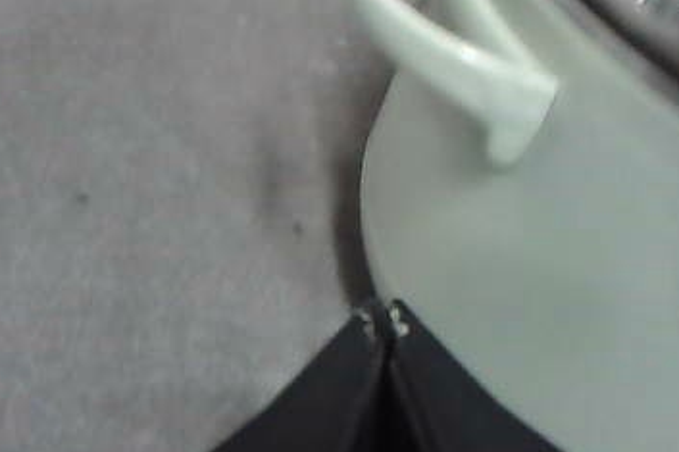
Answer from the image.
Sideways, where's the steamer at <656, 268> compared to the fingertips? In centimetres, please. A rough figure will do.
The lateral offset of the steamer at <656, 268> from the gripper fingertips is 6 cm right.

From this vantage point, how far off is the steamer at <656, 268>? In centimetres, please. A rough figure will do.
The range from the camera to the steamer at <656, 268> is 19 cm.

